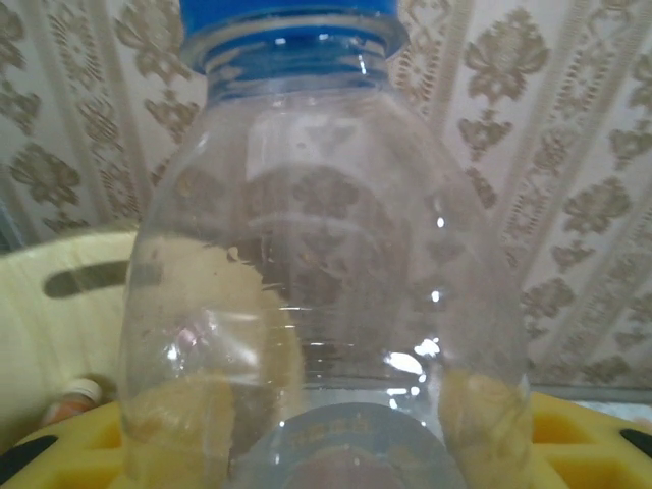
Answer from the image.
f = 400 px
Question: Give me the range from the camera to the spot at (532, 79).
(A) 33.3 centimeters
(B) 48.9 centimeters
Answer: (A) 33.3 centimeters

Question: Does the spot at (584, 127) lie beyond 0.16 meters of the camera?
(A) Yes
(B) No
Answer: (A) Yes

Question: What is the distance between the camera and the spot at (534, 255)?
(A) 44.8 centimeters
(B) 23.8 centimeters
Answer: (A) 44.8 centimeters

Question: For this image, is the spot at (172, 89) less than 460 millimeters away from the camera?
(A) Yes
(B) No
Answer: (A) Yes

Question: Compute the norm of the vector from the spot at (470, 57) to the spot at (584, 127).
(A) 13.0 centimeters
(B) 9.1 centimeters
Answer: (A) 13.0 centimeters

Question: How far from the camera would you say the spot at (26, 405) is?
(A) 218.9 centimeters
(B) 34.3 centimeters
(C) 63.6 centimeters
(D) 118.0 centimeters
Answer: (B) 34.3 centimeters

